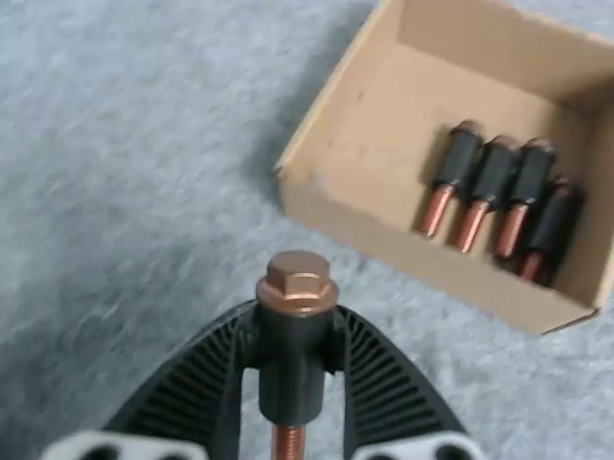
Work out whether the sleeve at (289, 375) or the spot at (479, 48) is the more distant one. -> The spot at (479, 48).
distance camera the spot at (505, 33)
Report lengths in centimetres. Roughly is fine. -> ~25 cm.
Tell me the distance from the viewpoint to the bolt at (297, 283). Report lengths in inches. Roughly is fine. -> ~4 in.
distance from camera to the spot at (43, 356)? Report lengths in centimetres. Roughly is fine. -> ~21 cm.
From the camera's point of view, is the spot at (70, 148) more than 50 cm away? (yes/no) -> No.
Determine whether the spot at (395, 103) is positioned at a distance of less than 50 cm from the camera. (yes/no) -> Yes.
